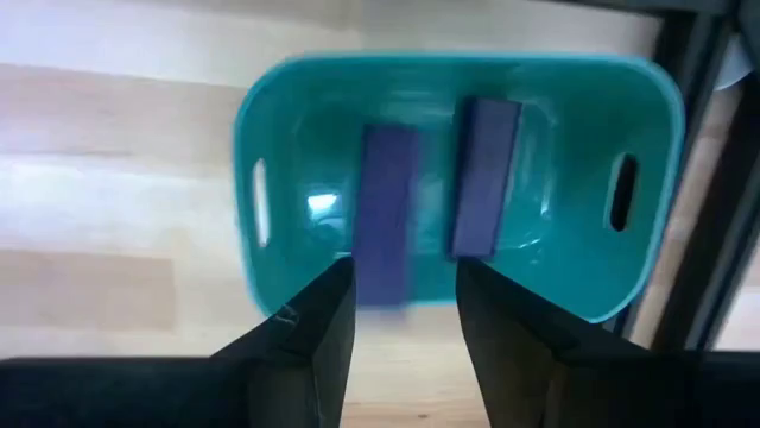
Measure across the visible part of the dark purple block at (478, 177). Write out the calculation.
Physical size ≈ 2.3 cm
Edge pixels: (459, 174), (505, 183)
Size in the image = √((505 - 459)² + (183 - 174)²) = 47 px
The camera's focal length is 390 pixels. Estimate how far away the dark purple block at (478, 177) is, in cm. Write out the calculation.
Distance from the camera = focal length × physical size / size in the image = 390 × 2.3 / 47 = 19.1 cm
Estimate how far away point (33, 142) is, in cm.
17.5
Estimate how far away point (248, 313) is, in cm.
21.1
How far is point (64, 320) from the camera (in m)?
0.203
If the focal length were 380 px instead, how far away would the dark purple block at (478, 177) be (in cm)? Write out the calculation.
Distance from the camera = focal length × physical size / size in the image = 380 × 2.3 / 47 = 18.6 cm
